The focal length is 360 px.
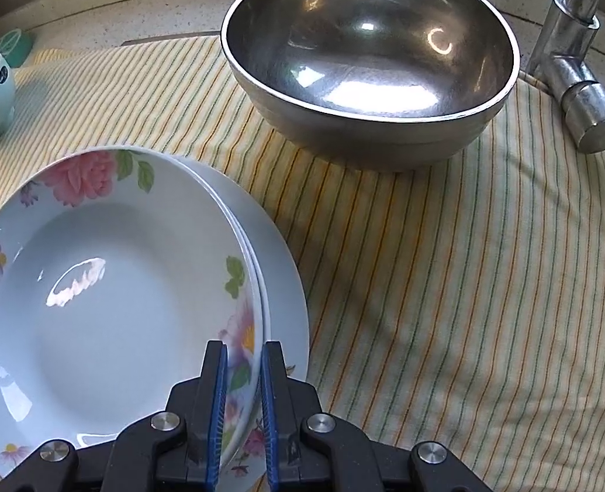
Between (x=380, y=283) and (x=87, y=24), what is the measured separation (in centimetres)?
47.9

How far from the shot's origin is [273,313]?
13.4 centimetres

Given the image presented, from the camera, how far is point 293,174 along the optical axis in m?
0.196

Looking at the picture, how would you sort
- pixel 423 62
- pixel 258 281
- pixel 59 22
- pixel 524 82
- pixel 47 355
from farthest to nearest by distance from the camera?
pixel 59 22 > pixel 524 82 > pixel 423 62 > pixel 47 355 > pixel 258 281

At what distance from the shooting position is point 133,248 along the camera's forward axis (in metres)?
0.160

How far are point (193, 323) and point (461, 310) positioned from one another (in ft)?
0.423

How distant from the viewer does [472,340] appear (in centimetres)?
16.2

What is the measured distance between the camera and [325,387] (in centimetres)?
16.5

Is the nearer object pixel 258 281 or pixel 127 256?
pixel 258 281

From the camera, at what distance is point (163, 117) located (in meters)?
0.226

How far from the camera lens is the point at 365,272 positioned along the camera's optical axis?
0.581ft

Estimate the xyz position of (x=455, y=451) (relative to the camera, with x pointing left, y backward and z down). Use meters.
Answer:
(-0.081, -0.148, 0.099)

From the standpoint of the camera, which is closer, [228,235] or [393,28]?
[228,235]

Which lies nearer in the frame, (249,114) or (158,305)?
(158,305)

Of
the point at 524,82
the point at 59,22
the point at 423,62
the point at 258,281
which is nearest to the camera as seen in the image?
the point at 258,281

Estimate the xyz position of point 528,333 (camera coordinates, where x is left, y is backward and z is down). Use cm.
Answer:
(-12.2, -16.0, 4.3)

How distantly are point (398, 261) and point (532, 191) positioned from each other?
0.098 metres

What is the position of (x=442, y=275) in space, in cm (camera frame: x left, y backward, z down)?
(-7.2, -17.4, 1.4)

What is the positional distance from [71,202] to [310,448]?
0.165 metres

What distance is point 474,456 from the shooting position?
0.146 m

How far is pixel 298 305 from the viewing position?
0.148m

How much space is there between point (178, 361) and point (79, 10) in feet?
1.694

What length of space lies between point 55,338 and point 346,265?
0.158 meters
